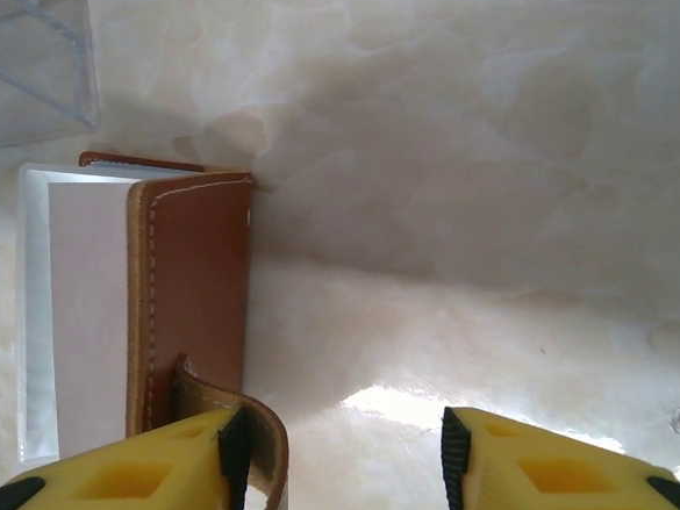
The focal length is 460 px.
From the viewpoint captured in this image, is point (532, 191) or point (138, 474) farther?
point (532, 191)

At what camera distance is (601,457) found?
0.068 metres

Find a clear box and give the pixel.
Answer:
(23, 55)

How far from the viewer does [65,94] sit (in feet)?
0.606

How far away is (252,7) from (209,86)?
0.097 ft

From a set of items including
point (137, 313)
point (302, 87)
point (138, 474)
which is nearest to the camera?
point (138, 474)

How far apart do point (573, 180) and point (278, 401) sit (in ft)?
0.394

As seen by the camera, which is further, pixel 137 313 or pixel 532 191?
pixel 532 191

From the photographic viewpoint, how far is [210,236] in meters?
0.129

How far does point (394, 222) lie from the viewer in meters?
0.139

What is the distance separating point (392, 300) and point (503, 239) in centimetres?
3.8

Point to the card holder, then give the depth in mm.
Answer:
(192,299), 121 mm

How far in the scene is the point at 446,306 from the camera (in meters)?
0.137

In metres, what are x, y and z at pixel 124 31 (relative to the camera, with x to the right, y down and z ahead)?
(-0.080, -0.083, 0.170)

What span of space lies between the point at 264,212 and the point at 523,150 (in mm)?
84

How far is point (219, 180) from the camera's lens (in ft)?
0.431

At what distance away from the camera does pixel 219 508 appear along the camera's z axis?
7.6 cm

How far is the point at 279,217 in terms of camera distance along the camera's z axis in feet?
0.508

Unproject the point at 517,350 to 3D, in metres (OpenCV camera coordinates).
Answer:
(0.051, 0.027, 0.130)
